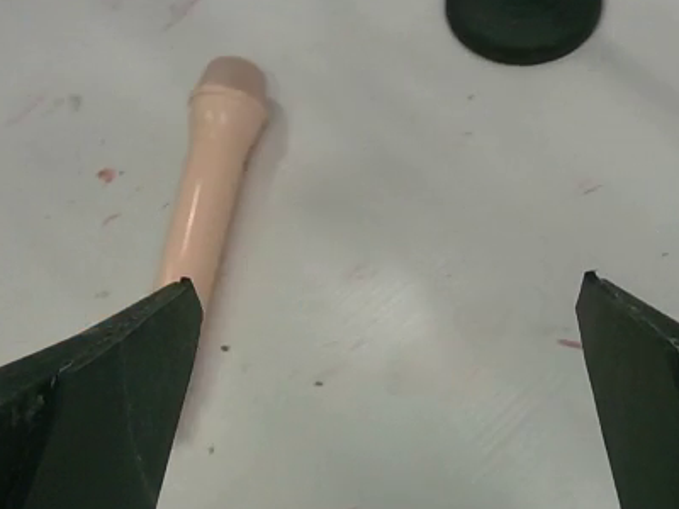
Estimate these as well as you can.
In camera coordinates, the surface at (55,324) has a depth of 43 centimeters.
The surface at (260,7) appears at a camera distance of 50 centimeters.
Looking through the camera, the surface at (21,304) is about 45 centimeters away.
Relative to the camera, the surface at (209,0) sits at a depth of 51 centimeters.
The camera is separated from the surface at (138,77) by 50 centimeters.
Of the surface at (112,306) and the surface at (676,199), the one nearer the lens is the surface at (676,199).
